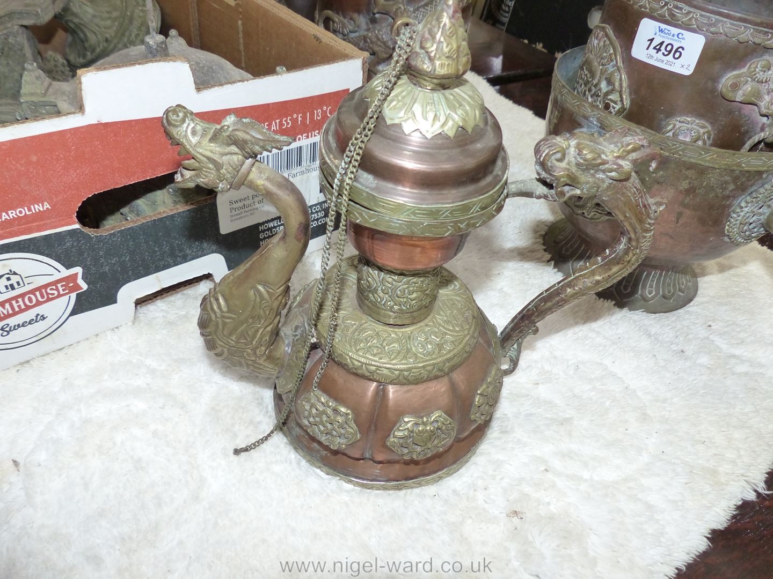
Relative to the camera, the lobed copper base at (371, 467) sits at a depth of 645 millimetres.
The brass foot rim at (371, 482) appears at a camera distance of 652 millimetres.
The floral embossed brass band at (403, 342) has a depth from the camera of 613 millimetres.
By my estimate, the spot at pixel (356, 423) is 619 millimetres from the camera.
